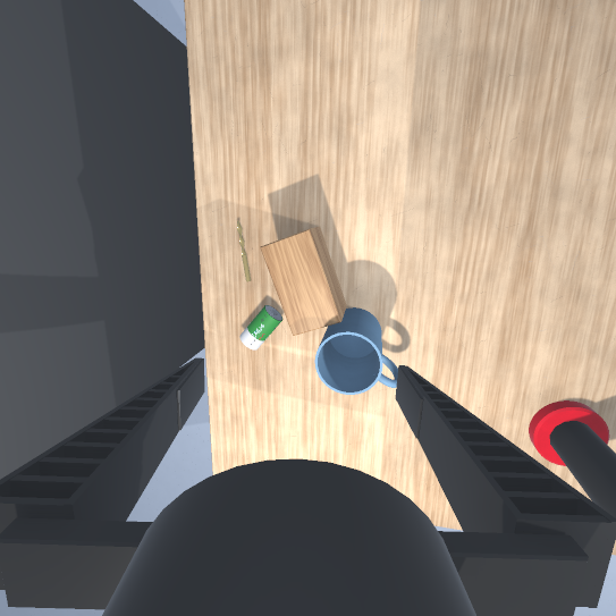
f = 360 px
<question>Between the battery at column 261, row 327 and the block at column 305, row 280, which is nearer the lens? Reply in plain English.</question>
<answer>For the block at column 305, row 280 versus the battery at column 261, row 327, closer to the camera is the block.</answer>
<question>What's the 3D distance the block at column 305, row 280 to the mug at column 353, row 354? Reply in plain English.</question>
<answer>The straight-line distance between the block at column 305, row 280 and the mug at column 353, row 354 is 155 millimeters.</answer>
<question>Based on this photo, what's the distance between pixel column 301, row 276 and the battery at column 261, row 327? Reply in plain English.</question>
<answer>The direct distance between pixel column 301, row 276 and the battery at column 261, row 327 works out to 119 millimeters.</answer>
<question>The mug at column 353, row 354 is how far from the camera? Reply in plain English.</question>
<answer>In camera coordinates, the mug at column 353, row 354 has a depth of 524 millimeters.</answer>
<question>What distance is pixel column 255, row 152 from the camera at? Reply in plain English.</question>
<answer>In camera coordinates, pixel column 255, row 152 has a depth of 482 millimeters.</answer>
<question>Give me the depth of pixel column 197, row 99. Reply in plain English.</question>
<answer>Pixel column 197, row 99 has a depth from the camera of 479 millimeters.</answer>
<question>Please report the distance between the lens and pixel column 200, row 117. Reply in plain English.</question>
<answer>By my estimate, pixel column 200, row 117 is 484 millimeters from the camera.</answer>
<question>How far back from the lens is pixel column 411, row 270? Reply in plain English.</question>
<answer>The depth of pixel column 411, row 270 is 483 millimeters.</answer>
